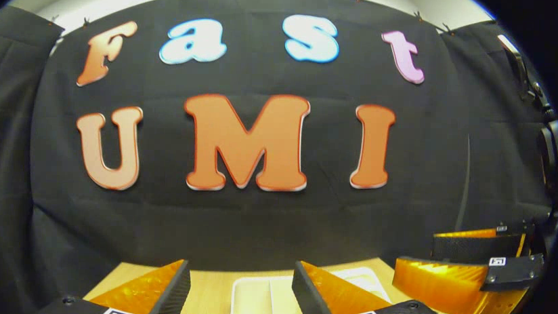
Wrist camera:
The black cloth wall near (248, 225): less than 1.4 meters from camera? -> Yep.
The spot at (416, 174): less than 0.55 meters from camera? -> Nope.
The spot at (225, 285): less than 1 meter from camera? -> Yep.
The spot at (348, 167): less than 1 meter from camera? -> Yep.
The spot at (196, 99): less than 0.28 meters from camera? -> Nope.
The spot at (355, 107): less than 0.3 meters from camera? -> Nope.
